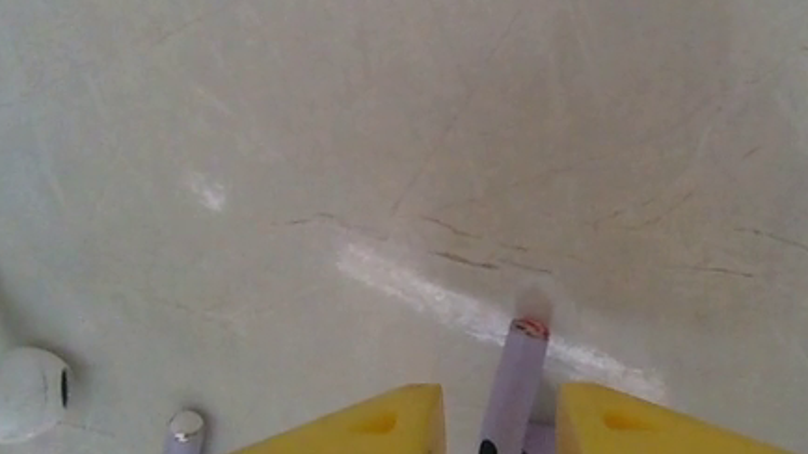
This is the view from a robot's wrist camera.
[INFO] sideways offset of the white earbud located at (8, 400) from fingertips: Left 8.0cm.
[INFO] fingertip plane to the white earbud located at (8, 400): 2.1cm.
